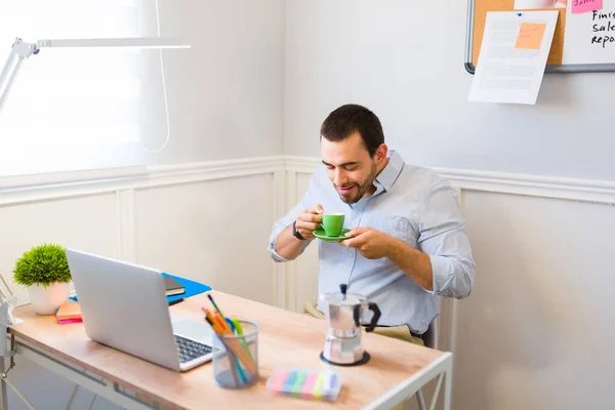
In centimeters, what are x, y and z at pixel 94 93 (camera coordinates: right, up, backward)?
(-69, 36, -212)

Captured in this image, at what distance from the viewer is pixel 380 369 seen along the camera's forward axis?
4.62ft

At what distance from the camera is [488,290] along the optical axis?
230 centimetres

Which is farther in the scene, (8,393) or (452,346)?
(452,346)

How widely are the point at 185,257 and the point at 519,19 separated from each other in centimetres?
144

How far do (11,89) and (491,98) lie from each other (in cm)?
148

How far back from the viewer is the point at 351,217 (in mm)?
2066

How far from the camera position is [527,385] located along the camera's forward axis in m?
2.26

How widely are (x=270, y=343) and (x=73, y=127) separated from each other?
3.33ft

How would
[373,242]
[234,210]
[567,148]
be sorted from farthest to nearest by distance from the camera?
[234,210]
[567,148]
[373,242]

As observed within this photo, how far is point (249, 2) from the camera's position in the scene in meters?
2.63

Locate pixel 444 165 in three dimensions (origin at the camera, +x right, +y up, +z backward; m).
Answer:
(0.49, 0.14, -2.36)

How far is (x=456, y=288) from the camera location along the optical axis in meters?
1.84

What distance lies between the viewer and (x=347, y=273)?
2.04 metres

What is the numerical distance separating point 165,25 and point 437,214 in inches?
46.0

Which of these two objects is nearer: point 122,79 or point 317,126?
point 122,79

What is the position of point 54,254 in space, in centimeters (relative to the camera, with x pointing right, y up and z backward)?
(-68, -13, -177)

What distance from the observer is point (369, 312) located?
6.21 ft

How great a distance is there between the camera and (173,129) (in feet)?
7.84

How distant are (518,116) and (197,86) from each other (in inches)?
45.6

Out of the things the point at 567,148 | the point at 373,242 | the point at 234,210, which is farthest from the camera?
the point at 234,210

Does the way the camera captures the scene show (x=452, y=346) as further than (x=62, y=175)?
Yes

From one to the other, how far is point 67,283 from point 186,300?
326mm
